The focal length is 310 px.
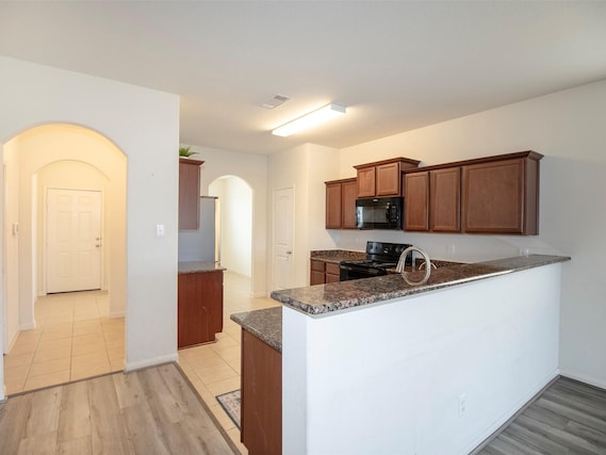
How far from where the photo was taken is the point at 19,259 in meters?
3.83

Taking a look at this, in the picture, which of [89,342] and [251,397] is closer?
[251,397]

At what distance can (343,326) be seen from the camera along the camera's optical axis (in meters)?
1.24

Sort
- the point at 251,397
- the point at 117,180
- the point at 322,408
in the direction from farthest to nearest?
the point at 117,180, the point at 251,397, the point at 322,408

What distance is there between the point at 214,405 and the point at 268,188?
13.7ft

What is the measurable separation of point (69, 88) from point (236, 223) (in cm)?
656

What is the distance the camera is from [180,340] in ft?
11.4

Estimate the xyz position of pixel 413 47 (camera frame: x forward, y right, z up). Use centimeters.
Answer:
(229, 80, 131)

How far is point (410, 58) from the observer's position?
96.2 inches

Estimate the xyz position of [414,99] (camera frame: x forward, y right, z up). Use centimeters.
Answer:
(325, 115, 132)

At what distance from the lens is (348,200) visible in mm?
4853

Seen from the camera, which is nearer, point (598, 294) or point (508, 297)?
point (508, 297)

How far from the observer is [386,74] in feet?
8.86

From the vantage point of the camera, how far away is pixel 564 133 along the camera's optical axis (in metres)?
3.08

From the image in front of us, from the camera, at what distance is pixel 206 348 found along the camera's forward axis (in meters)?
3.49

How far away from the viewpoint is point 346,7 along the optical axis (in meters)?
1.86

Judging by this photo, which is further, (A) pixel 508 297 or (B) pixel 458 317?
(A) pixel 508 297

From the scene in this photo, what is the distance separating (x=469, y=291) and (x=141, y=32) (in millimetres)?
2713

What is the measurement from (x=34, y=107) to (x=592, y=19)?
4064 millimetres

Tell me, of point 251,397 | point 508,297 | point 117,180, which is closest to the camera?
point 251,397

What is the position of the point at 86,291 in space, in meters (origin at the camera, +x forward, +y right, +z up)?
(6.07, -4.37, -1.29)

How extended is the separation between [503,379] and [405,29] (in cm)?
251

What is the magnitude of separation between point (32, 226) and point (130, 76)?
2.82 m
